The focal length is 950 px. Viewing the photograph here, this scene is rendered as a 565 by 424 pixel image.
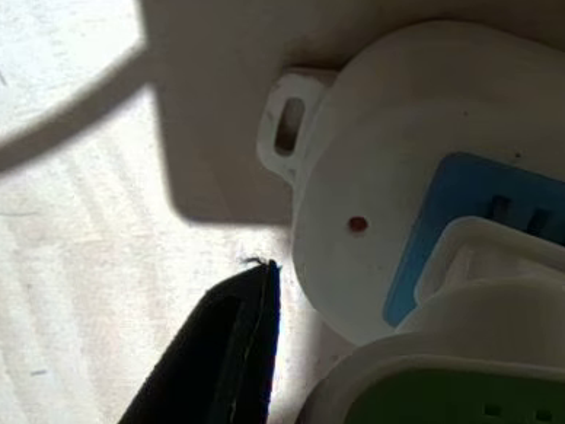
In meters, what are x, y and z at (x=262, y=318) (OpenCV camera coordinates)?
(-0.002, 0.012, 0.109)

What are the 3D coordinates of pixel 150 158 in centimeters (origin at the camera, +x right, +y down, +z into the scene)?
(-2.5, -1.0, 19.3)

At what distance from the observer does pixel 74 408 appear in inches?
8.99

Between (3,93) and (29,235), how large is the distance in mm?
31

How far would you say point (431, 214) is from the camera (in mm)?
147

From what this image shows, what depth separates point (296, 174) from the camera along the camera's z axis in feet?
0.562

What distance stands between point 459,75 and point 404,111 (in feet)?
0.034

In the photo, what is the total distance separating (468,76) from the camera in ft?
0.464

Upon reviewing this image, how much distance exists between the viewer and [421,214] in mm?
147

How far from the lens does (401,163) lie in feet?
0.471

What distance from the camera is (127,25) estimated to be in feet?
0.586

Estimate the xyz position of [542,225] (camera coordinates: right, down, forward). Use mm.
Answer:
(40, 2, 145)

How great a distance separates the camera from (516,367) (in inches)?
3.38

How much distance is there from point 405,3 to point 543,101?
1.54 inches

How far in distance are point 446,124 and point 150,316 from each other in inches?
3.80

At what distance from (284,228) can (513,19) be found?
0.202 feet

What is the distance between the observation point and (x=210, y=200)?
0.644ft
